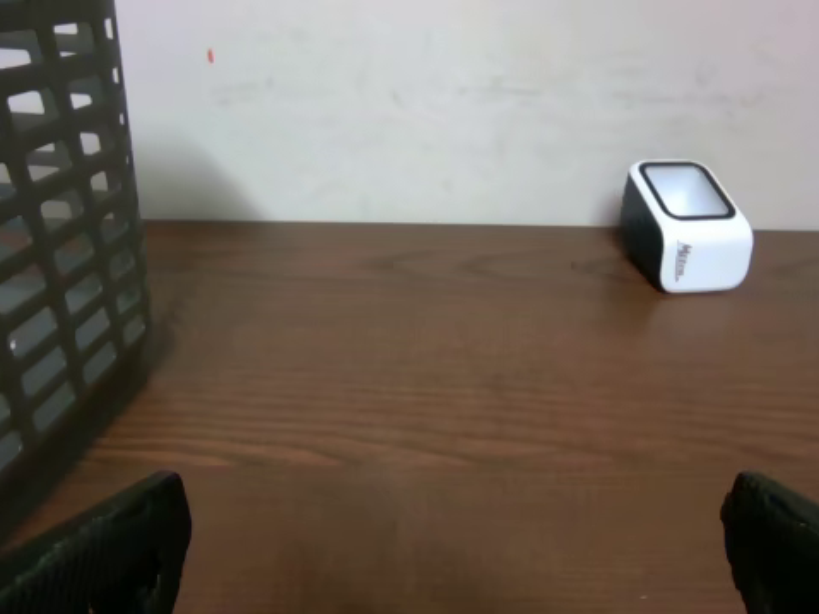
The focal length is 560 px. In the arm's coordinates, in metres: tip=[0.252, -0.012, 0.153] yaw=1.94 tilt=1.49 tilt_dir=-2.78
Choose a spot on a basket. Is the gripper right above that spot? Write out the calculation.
Basket: pixel (24, 289)
Spot straight below the gripper: below the image
Offset right in the image ≈ -0.202 m
Offset up in the image ≈ 0.166 m
Image right, in the arm's axes = (cos(yaw), sin(yaw)) = (cos(1.94), sin(1.94)) = (-0.361, 0.933)
Image up, in the arm's axes = (-sin(yaw), cos(yaw)) = (-0.933, -0.361)
Move = offset right * image right + offset up * image up = -0.202 * (-0.361, 0.933) + 0.166 * (-0.933, -0.361) = (-0.082, -0.248) m
Target = tip + move = (0.252, -0.012) + (-0.082, -0.248) = (0.170, -0.260) m
Length of the move = sqrt((-0.082)^2 + (-0.248)^2) = 0.261 m
Lined up (within 0.02 m)? 0.261 >= 0.02, so no
